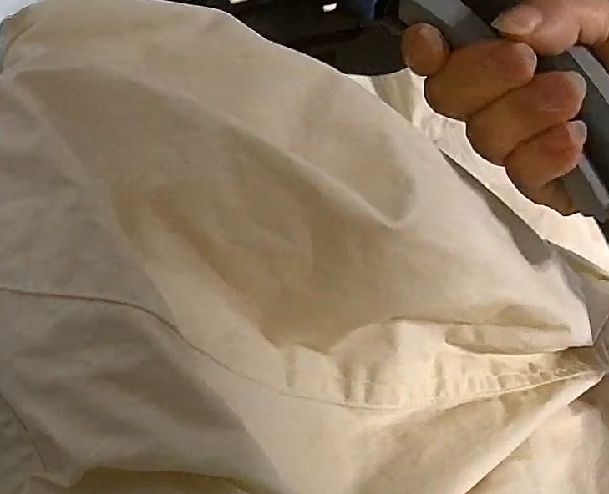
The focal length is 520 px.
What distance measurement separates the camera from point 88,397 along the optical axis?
95 millimetres

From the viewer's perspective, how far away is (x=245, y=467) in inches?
3.86

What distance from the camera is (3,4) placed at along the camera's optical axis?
0.25 meters

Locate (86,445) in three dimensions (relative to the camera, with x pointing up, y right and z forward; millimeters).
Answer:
(-40, -44, 92)

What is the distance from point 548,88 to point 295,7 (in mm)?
93

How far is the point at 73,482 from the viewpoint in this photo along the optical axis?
9.2 centimetres

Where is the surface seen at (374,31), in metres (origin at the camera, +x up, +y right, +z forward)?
(0.083, 0.030, 0.183)

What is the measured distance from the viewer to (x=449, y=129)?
348 mm

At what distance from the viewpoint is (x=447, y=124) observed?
0.35 m

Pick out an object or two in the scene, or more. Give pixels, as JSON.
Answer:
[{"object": "cream jacket", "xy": [206, 324]}]

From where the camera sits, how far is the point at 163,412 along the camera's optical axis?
9.6cm

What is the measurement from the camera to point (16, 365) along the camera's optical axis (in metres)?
0.10
